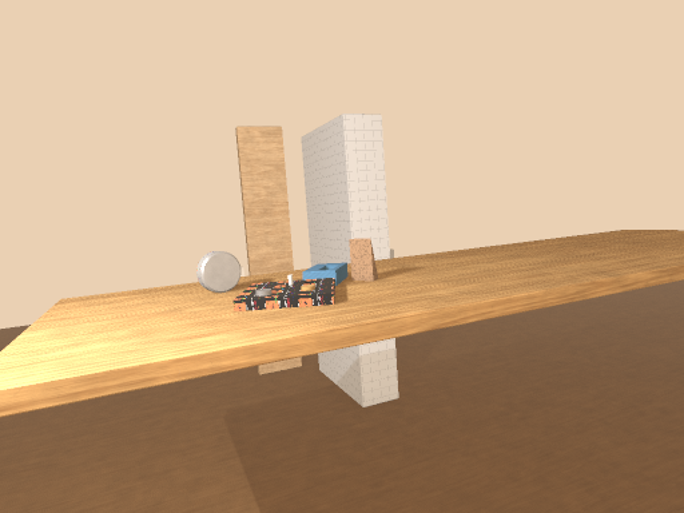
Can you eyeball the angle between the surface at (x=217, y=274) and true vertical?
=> 0 deg
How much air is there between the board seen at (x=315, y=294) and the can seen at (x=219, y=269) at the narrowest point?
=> 2.3 inches
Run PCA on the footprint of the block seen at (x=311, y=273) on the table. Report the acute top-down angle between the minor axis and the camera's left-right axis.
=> 12 deg
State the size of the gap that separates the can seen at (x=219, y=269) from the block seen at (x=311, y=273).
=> 5.2 inches
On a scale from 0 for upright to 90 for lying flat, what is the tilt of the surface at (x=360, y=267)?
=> 0 deg
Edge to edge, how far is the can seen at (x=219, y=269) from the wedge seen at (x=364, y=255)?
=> 9.1 inches
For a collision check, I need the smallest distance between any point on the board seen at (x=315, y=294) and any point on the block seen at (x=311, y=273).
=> 0.5 inches
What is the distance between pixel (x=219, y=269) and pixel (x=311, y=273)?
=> 7.3 inches
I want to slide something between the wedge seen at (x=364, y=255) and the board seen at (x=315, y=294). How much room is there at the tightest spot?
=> 3.0 inches
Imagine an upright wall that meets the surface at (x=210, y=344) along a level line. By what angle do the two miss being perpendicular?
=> 1 deg
